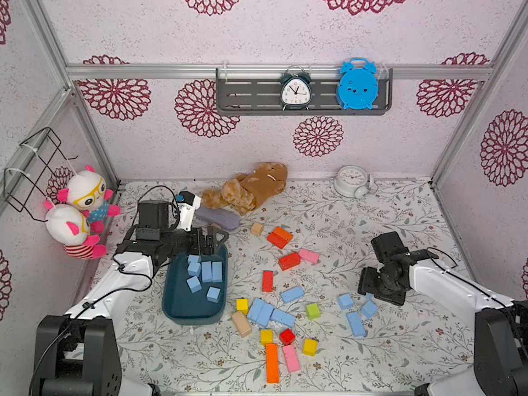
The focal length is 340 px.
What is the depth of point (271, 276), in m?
0.99
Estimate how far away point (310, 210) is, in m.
1.16
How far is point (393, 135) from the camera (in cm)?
114.4
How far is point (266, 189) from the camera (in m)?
1.09
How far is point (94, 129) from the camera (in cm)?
109.0
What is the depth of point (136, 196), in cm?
119.9
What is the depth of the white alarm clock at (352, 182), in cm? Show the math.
Actual span ≈ 14.0 cm
Edges: (339, 168), (366, 195)
Apparent span = sqrt((366 - 339)^2 + (195 - 168)^2) = 38 px
Distance = focal length * actual span / apparent span = 340 * 14.0 / 38 = 125.3 cm
